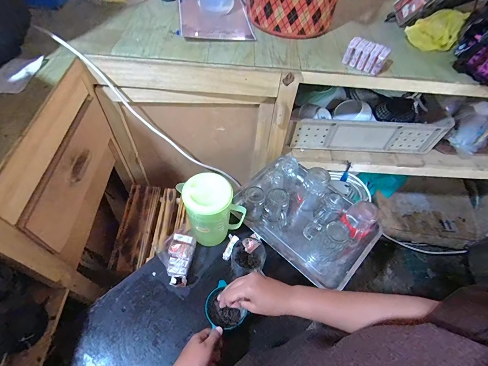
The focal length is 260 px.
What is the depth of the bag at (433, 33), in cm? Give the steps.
Edge pixels: (407, 40), (470, 12)
True size ≈ 20.2 cm
Apparent size = sqrt((470 - 407)^2 + (40 - 12)^2) = 69 px
Distance = focal length * true size / apparent size = 260 * 20.2 / 69 = 76.1 cm
